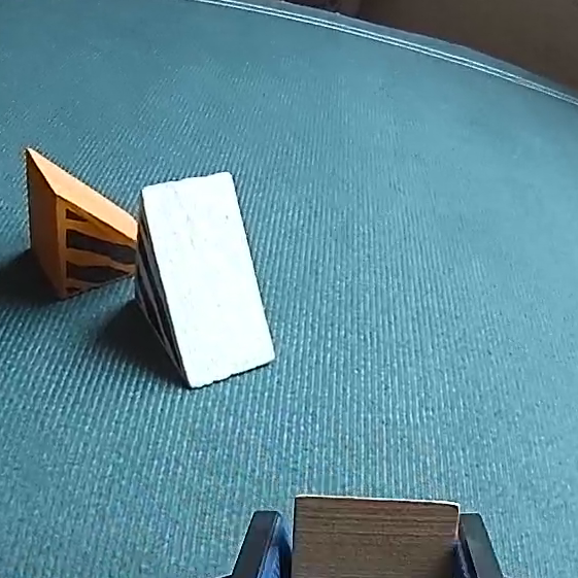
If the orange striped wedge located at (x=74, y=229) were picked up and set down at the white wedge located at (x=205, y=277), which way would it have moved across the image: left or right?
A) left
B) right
B)
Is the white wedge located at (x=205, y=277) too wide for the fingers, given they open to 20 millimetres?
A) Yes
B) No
A)
